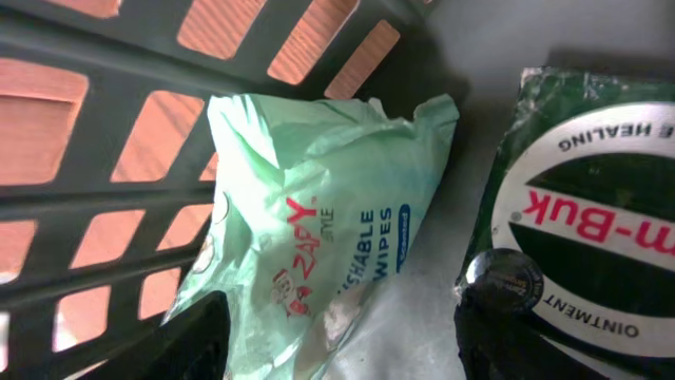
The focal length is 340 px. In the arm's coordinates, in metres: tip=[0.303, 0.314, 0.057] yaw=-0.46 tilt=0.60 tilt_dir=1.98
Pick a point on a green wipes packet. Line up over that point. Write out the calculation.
Green wipes packet: at (315, 232)
Where the gripper would land: (336, 312)
Gap right in the picture ~ 0.001 m
Gap up in the picture ~ 0.025 m
Picture right, in the arm's axes = (cos(yaw), sin(yaw)) = (cos(-0.46), sin(-0.46)) = (0.896, -0.444)
Picture up, in the arm's axes = (-sin(yaw), cos(yaw)) = (0.444, 0.896)
Move = gap right * picture right + gap up * picture up = 0.001 * (0.896, -0.444) + 0.025 * (0.444, 0.896) = (0.012, 0.022) m
New position = tip + move = (0.303, 0.314) + (0.012, 0.022) = (0.315, 0.336) m
Length of the move = sqrt(0.012**2 + 0.022**2) = 0.025 m
Lined up before the move (within 0.02 m)? 0.025 >= 0.02, so no
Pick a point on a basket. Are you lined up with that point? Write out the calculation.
Basket: at (95, 190)
Where the gripper would land: (336, 312)
Gap right in the picture ~ -0.040 m
Gap up in the picture ~ 0.035 m
Picture right, in the arm's axes = (cos(yaw), sin(yaw)) = (cos(-0.46), sin(-0.46)) = (0.896, -0.444)
Picture up, in the arm's axes = (-sin(yaw), cos(yaw)) = (0.444, 0.896)
Move = gap right * picture right + gap up * picture up = -0.040 * (0.896, -0.444) + 0.035 * (0.444, 0.896) = (-0.020, 0.049) m
New position = tip + move = (0.303, 0.314) + (-0.020, 0.049) = (0.283, 0.363) m
Length of the move = sqrt((-0.020)**2 + 0.049**2) = 0.053 m
Lined up (within 0.02 m)? 0.053 >= 0.02, so no
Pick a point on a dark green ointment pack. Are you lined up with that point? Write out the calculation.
Dark green ointment pack: at (591, 232)
Where the gripper would land: (336, 312)
Gap right in the picture ~ 0.059 m
Gap up in the picture ~ 0.026 m
Picture right, in the arm's axes = (cos(yaw), sin(yaw)) = (cos(-0.46), sin(-0.46)) = (0.896, -0.444)
Picture up, in the arm's axes = (-sin(yaw), cos(yaw)) = (0.444, 0.896)
Move = gap right * picture right + gap up * picture up = 0.059 * (0.896, -0.444) + 0.026 * (0.444, 0.896) = (0.064, -0.003) m
New position = tip + move = (0.303, 0.314) + (0.064, -0.003) = (0.367, 0.311) m
Length of the move = sqrt(0.064**2 + (-0.003)**2) = 0.064 m
Lined up (within 0.02 m)? 0.064 >= 0.02, so no
